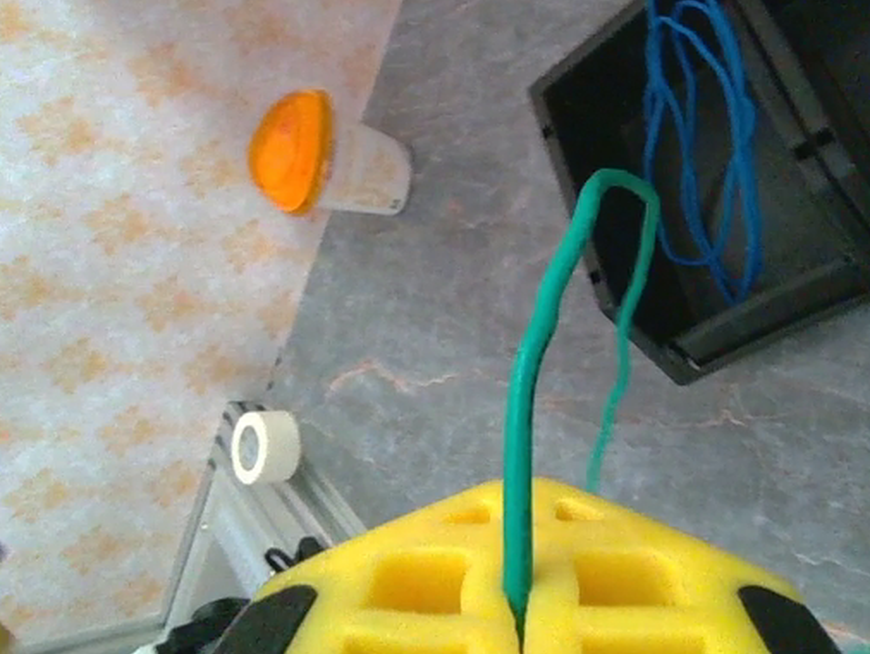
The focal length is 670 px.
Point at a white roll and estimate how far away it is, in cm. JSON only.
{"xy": [263, 448], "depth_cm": 61.3}
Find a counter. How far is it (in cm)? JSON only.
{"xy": [449, 317], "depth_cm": 52.1}
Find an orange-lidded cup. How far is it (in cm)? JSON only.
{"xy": [322, 157], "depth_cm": 49.9}
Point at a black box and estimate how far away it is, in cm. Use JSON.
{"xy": [607, 255], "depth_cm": 34.4}
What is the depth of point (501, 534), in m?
0.07
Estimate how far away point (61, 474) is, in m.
0.66
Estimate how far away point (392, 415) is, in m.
0.55
